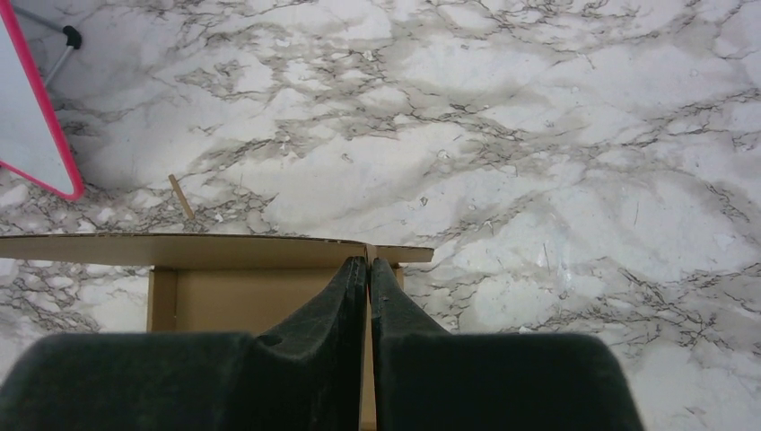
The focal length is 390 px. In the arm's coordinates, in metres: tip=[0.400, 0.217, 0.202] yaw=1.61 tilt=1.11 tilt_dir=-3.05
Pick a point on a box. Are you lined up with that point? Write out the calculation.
Box: pixel (231, 282)
Going straight down, the gripper lands at: (401, 290)
Error right in the image ≈ -0.142 m
Error up in the image ≈ 0.008 m
Image right, in the arm's axes = (cos(yaw), sin(yaw)) = (cos(1.61), sin(1.61)) = (-0.039, 0.999)
Image up, in the arm's axes = (-sin(yaw), cos(yaw)) = (-0.999, -0.039)
Move = error right · image right + error up · image up = -0.142 · (-0.039, 0.999) + 0.008 · (-0.999, -0.039) = (-0.002, -0.142) m
New position = tip + move = (0.400, 0.217) + (-0.002, -0.142) = (0.398, 0.075) m
Length of the move = √((-0.002)² + (-0.142)²) = 0.142 m
Lined up (within 0.02 m)? 0.142 ≥ 0.02, so no
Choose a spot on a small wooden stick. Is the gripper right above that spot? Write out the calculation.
Small wooden stick: pixel (172, 180)
Going straight down, the gripper lands at: (401, 290)
Error right in the image ≈ -0.212 m
Error up in the image ≈ 0.104 m
Image right, in the arm's axes = (cos(yaw), sin(yaw)) = (cos(1.61), sin(1.61)) = (-0.039, 0.999)
Image up, in the arm's axes = (-sin(yaw), cos(yaw)) = (-0.999, -0.039)
Move = error right · image right + error up · image up = -0.212 · (-0.039, 0.999) + 0.104 · (-0.999, -0.039) = (-0.096, -0.216) m
New position = tip + move = (0.400, 0.217) + (-0.096, -0.216) = (0.304, 0.001) m
Length of the move = √((-0.096)² + (-0.216)²) = 0.236 m
Lined up (within 0.02 m)? 0.236 ≥ 0.02, so no
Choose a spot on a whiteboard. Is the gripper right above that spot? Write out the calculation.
Whiteboard: pixel (35, 154)
Going straight down, the gripper lands at: (401, 290)
Error right in the image ≈ -0.293 m
Error up in the image ≈ 0.110 m
Image right, in the arm's axes = (cos(yaw), sin(yaw)) = (cos(1.61), sin(1.61)) = (-0.039, 0.999)
Image up, in the arm's axes = (-sin(yaw), cos(yaw)) = (-0.999, -0.039)
Move = error right · image right + error up · image up = -0.293 · (-0.039, 0.999) + 0.110 · (-0.999, -0.039) = (-0.098, -0.297) m
New position = tip + move = (0.400, 0.217) + (-0.098, -0.297) = (0.302, -0.080) m
Length of the move = √((-0.098)² + (-0.297)²) = 0.313 m
Lined up (within 0.02 m)? 0.313 ≥ 0.02, so no
